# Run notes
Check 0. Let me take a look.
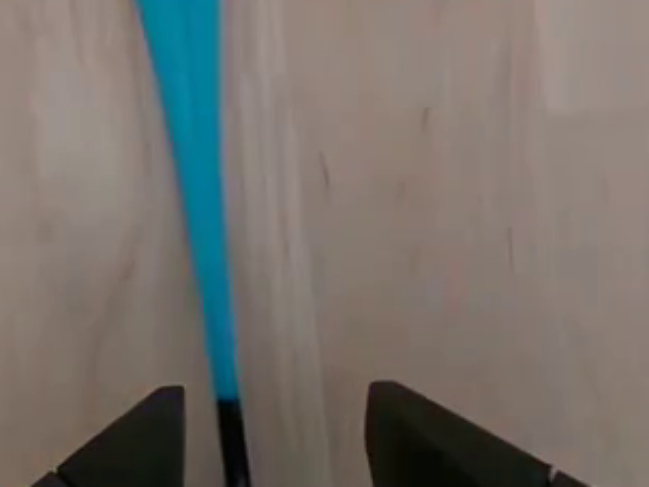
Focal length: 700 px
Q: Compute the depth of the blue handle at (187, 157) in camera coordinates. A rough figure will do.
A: Somewhere near 120 millimeters.
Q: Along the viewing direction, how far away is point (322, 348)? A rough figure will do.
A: Approximately 121 millimeters.
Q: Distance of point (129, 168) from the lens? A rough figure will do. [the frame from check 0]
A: 118 millimeters.
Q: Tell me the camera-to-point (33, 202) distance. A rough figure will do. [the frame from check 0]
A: Somewhere near 113 millimeters.
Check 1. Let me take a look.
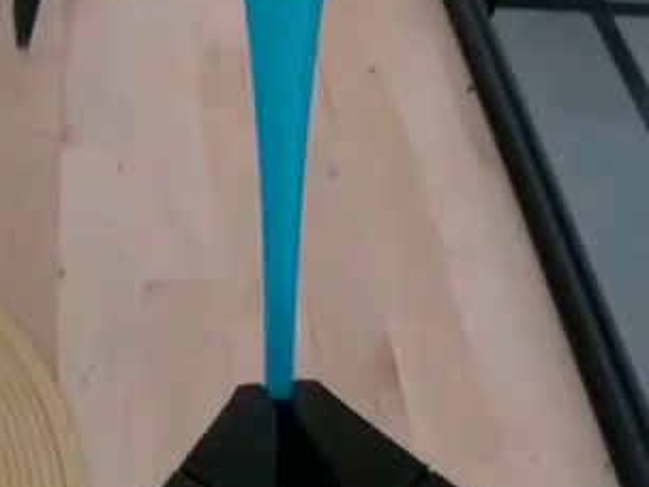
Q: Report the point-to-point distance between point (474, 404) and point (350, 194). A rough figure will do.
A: About 150 millimeters apart.
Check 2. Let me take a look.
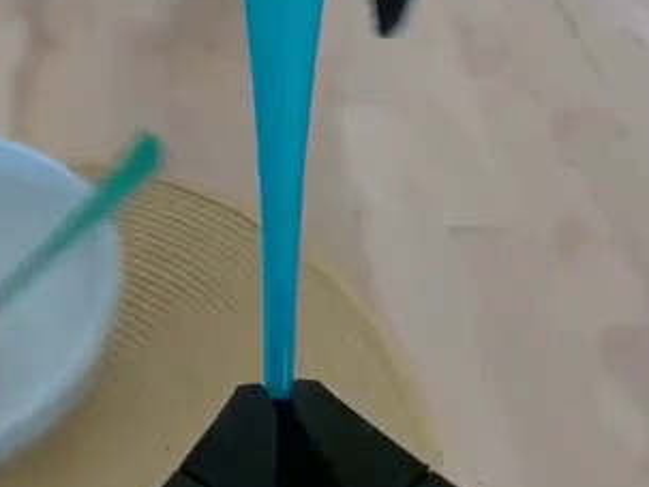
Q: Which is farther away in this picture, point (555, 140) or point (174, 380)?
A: Point (555, 140) sits farther back.
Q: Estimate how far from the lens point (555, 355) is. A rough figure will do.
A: About 347 millimeters.
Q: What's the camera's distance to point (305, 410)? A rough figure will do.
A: Depth: 91 millimeters.
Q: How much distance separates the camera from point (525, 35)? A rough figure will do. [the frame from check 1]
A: The camera is 2018 millimeters from point (525, 35).
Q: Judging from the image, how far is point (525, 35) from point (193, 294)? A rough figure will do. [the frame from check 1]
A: Looks like 1833 millimeters.
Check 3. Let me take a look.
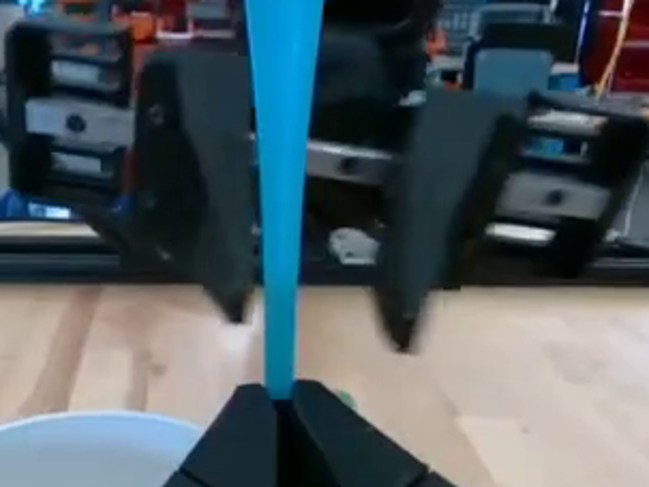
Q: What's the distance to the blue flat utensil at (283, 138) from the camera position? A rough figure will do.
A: It's 102 millimeters away.
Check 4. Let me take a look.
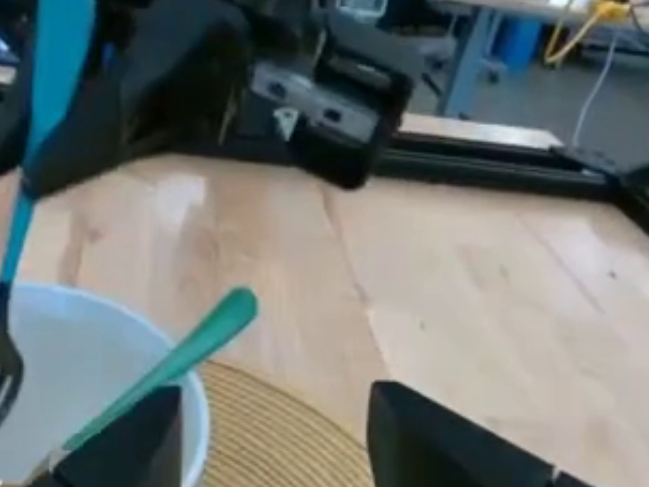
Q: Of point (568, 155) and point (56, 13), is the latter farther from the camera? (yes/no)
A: No.
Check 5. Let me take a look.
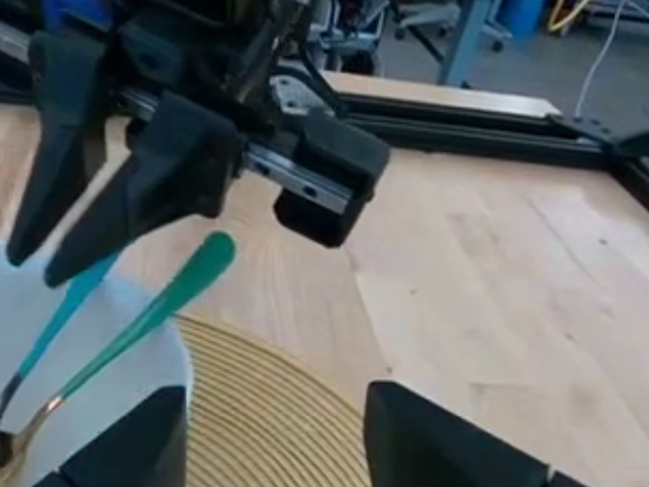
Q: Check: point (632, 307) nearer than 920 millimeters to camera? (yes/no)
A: Yes.
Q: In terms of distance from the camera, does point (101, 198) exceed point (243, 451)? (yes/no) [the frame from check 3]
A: Yes.
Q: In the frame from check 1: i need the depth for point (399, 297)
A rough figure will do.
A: The camera is 423 millimeters from point (399, 297).
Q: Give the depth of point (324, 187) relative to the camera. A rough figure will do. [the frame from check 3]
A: Maybe 215 millimeters.
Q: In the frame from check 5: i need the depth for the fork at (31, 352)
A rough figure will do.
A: I'd estimate 277 millimeters.
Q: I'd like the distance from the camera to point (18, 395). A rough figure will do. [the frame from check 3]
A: Roughly 399 millimeters.
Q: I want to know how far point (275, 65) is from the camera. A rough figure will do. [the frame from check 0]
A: The depth is 126 millimeters.
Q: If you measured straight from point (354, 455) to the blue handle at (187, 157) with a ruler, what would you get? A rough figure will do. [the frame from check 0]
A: I get 59 millimeters.
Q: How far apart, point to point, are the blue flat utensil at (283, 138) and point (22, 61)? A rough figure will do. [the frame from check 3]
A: About 130 millimeters.
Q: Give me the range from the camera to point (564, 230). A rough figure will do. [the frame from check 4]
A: Roughly 639 millimeters.
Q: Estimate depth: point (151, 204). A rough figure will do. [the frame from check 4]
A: Its depth is about 521 millimeters.
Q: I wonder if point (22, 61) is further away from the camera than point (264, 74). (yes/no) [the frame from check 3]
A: Yes.
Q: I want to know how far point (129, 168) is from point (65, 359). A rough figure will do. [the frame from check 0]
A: It's about 35 millimeters.
